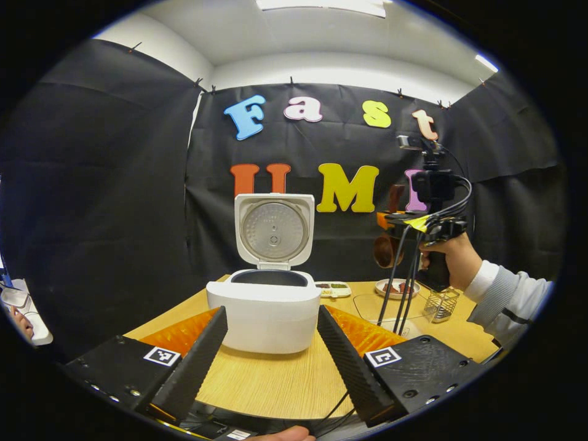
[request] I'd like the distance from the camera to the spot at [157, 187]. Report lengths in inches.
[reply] 30.7 inches.
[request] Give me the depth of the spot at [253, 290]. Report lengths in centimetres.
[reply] 32.6 centimetres.
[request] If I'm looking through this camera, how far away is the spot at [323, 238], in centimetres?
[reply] 103.4 centimetres.
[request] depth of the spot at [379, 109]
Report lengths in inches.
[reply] 38.1 inches.
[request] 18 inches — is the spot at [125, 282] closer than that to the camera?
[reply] Nope.
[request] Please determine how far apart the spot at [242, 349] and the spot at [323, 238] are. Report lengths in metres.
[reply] 0.788 metres.
